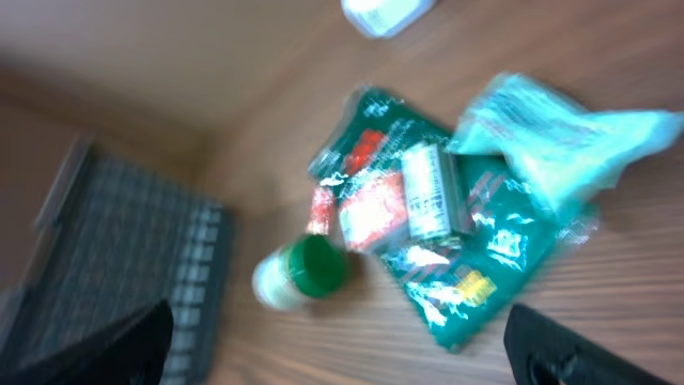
(1) What's the approach-axis offset to the teal packet at [460, 278] from the fingertips in centimetres? Digits only.
Solution: 13.8
(2) The teal packet at [460, 278] sideways from the fingers: how far in centimetres? Digits only. Positive means right.
Solution: 9.0
